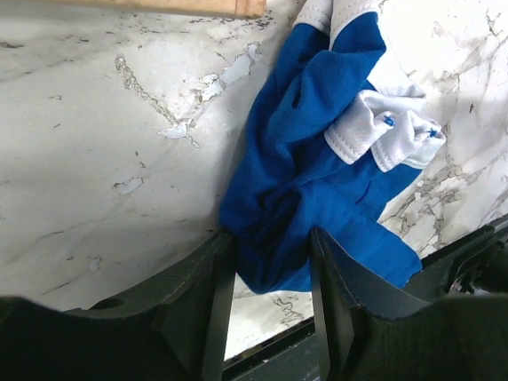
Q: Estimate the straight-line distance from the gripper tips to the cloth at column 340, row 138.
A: ~53 millimeters
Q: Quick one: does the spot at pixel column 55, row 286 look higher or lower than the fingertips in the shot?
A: lower
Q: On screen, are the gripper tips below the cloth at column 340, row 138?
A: yes
